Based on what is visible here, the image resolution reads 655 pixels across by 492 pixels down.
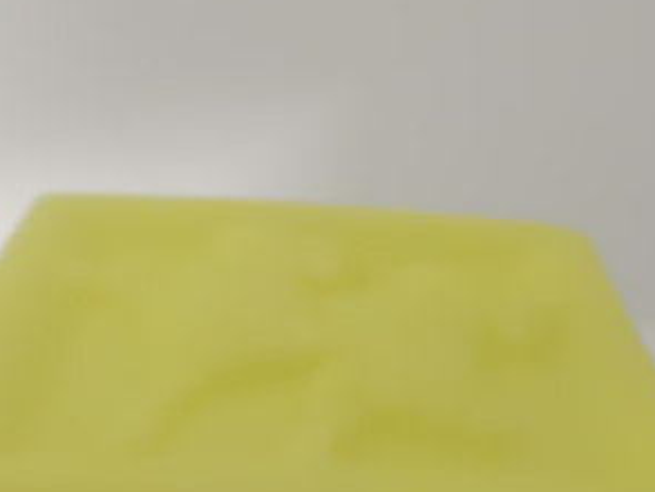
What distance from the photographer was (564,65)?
16.5 centimetres

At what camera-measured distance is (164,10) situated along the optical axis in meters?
0.161

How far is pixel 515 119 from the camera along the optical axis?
0.551 feet

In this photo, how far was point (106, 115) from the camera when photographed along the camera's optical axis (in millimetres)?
167

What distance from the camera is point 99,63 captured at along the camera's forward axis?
0.164 metres

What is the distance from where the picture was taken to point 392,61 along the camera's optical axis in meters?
0.165

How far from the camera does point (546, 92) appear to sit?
167 millimetres

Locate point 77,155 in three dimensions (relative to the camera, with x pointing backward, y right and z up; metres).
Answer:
(-0.169, -0.038, 0.014)

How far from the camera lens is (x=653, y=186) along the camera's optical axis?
0.172 metres

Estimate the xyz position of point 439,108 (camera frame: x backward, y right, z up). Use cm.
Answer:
(-16.7, 1.7, 2.0)

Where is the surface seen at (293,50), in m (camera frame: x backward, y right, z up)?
(-0.164, -0.005, 0.029)

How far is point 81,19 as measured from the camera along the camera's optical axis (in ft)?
0.531
